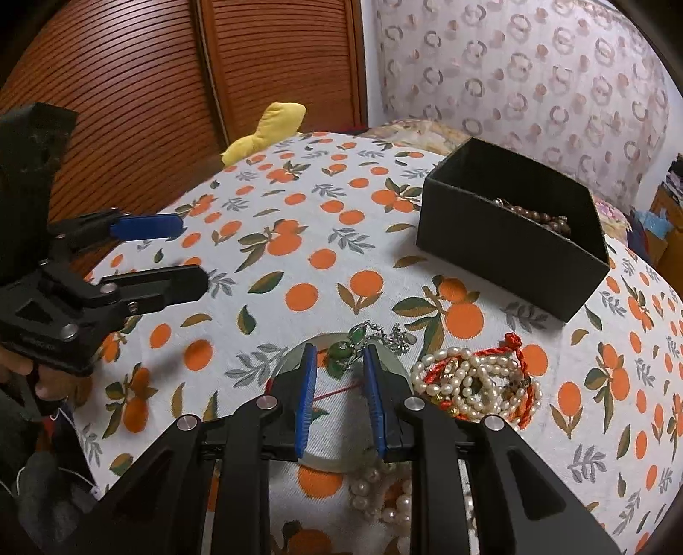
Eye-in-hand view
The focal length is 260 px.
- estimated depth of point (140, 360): 14 cm.
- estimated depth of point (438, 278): 16 cm.
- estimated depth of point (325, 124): 98 cm.
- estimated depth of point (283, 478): 10 cm.
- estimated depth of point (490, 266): 15 cm.
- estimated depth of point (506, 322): 14 cm.
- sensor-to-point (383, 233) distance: 20 cm.
